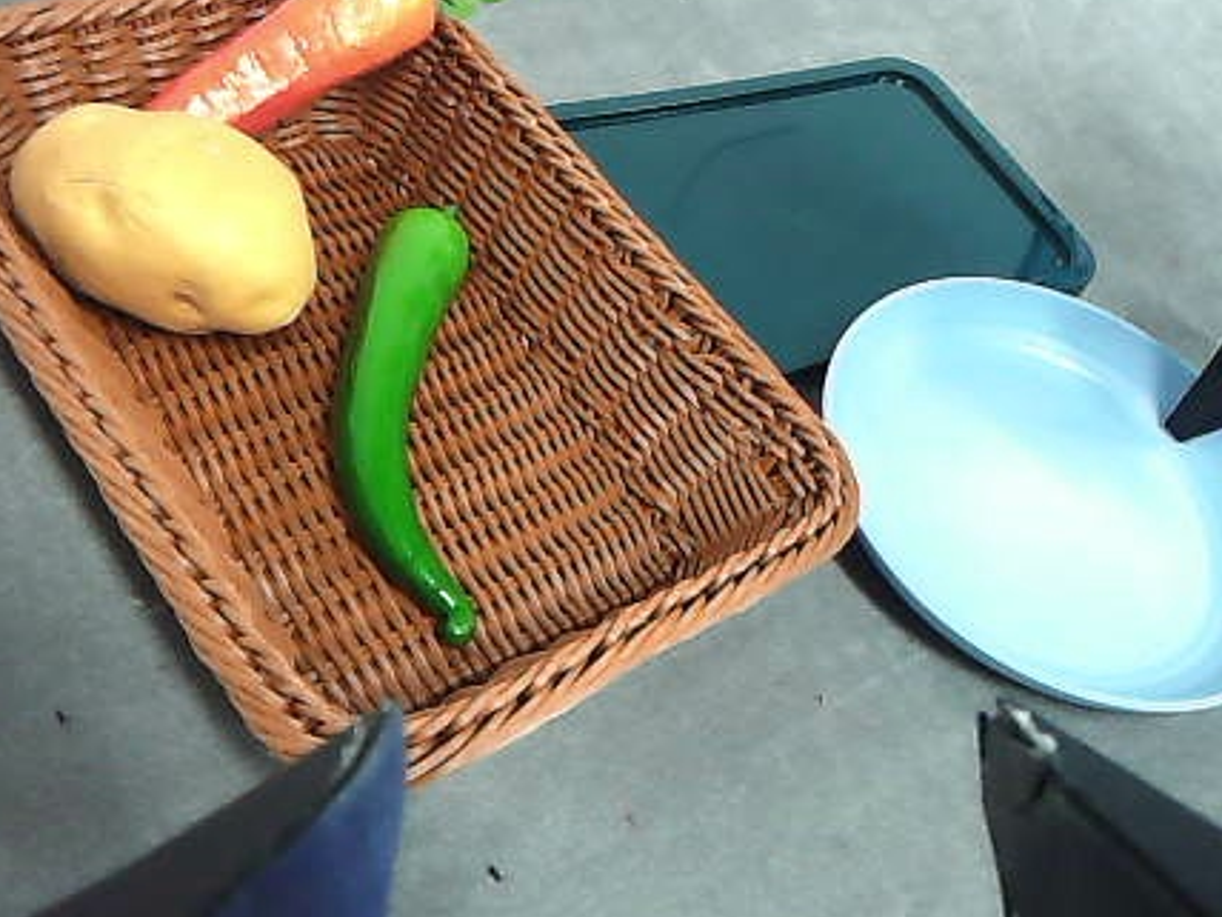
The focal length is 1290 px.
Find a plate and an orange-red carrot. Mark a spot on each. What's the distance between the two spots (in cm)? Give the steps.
Plate: pixel (1046, 512), depth ≈ 50.5 cm
Orange-red carrot: pixel (301, 38), depth ≈ 44.3 cm
Offset in the image plane ≈ 31.6 cm
Depth offset = 50.5 - 44.3 = 6.2 cm
Straight-line distance = √(offset in the image plane² + depth offset²) = √(31.6² + 6.2²) = 32.2 cm
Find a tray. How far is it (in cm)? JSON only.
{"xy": [826, 184], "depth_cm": 58.7}
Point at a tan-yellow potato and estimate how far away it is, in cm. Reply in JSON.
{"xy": [167, 221], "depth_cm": 37.5}
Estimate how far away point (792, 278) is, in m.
0.542
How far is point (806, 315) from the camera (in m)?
0.531
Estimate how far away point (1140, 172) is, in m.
0.675
